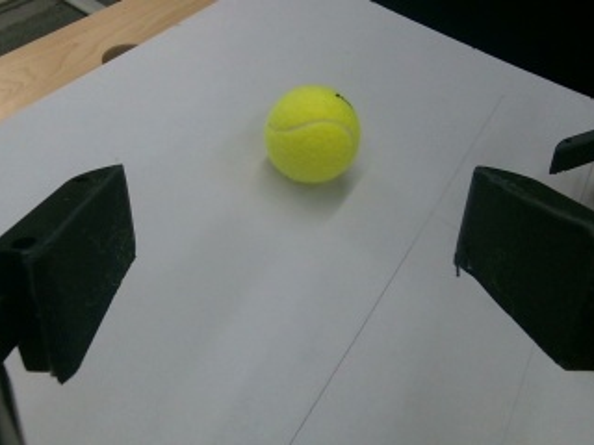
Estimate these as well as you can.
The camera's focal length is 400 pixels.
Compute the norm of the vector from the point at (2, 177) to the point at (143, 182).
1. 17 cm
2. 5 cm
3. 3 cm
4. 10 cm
4.
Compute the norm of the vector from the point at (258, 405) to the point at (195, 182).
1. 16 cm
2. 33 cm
1.
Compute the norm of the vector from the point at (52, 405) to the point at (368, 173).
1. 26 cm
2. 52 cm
1.
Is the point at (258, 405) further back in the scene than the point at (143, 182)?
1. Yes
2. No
2.
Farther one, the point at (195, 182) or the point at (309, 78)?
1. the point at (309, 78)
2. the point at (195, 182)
1.
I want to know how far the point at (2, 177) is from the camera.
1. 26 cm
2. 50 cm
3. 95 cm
1.
